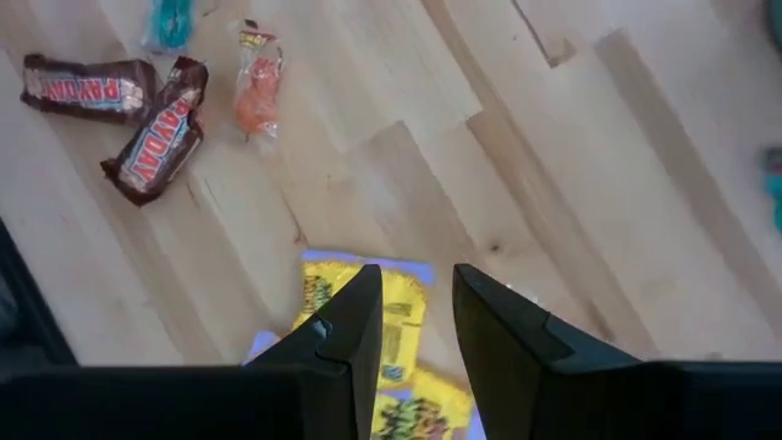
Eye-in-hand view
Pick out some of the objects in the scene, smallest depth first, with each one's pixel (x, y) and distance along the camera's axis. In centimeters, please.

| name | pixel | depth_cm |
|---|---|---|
| brown candy bar | [171, 130] | 23.0 |
| yellow candy packet | [431, 407] | 23.4 |
| yellow candy packet | [405, 282] | 23.6 |
| brown candy bar | [117, 92] | 23.8 |
| orange wrapped candy | [258, 78] | 23.9 |

